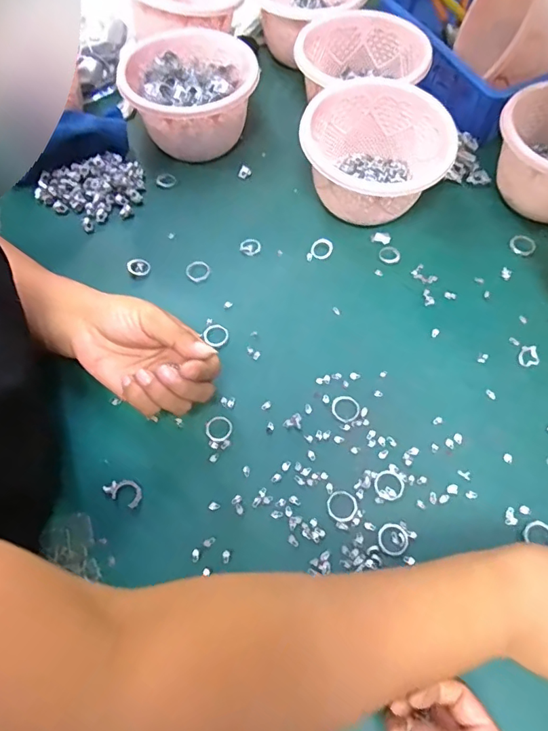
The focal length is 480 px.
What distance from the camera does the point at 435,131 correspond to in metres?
0.495

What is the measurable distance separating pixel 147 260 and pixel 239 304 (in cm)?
11.1

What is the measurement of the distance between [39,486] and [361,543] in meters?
0.244

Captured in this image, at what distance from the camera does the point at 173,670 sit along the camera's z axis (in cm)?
19.7

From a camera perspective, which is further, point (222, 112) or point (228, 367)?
point (222, 112)

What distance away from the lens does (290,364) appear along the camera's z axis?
0.453m

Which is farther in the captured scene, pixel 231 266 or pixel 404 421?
pixel 231 266

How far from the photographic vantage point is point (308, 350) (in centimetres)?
46.1

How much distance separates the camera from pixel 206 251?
514 millimetres

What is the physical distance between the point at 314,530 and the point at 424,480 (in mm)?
100

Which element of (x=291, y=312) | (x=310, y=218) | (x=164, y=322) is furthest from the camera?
(x=310, y=218)

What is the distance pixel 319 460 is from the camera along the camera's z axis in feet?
1.340

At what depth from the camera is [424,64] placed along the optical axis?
52.8 centimetres

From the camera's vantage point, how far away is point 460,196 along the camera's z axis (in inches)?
22.00

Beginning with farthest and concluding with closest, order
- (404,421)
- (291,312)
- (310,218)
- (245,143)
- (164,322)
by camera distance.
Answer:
(245,143) > (310,218) > (291,312) > (404,421) > (164,322)

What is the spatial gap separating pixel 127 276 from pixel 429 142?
34.4 centimetres

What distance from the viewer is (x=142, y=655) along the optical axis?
0.648 ft

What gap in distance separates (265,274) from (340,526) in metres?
0.261

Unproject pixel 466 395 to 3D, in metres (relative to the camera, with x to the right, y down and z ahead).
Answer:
(0.174, 0.027, 0.437)

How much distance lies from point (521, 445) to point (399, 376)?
11.8cm

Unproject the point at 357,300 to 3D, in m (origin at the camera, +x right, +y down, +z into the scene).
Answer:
(0.084, -0.066, 0.488)

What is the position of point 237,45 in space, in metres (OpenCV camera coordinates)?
(-0.042, -0.364, 0.551)

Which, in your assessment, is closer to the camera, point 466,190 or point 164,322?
point 164,322
